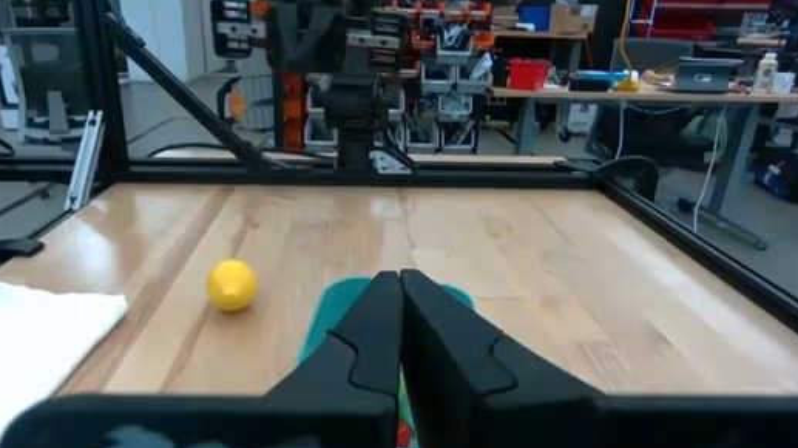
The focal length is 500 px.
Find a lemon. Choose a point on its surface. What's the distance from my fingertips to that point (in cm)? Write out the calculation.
Where the fingertips would meet: pixel (396, 288), depth ≈ 10.9 cm
Lemon: pixel (230, 277), depth ≈ 41.3 cm
Forward = object depth − fingertip depth = 41.3 − 10.9 = 30.4 cm
Right of the fingertips ≈ -10.7 cm
Down from the fingertips ≈ 4.2 cm
Total distance = √(forward² + right² + down²) = √(30.4² + (-10.7)² + 4.2²) = 32.5 cm
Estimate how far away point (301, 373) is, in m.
0.063
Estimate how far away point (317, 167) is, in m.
0.755
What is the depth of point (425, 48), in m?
2.183
